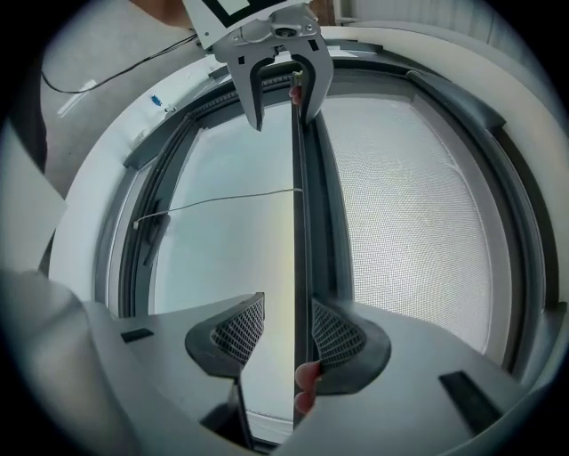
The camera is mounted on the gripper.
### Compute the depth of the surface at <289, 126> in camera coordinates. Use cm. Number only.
28.8

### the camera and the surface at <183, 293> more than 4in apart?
Yes

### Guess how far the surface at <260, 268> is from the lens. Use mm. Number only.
200

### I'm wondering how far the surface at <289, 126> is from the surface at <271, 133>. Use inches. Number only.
1.9

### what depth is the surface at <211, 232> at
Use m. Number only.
0.246

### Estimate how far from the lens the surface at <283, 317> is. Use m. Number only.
0.171

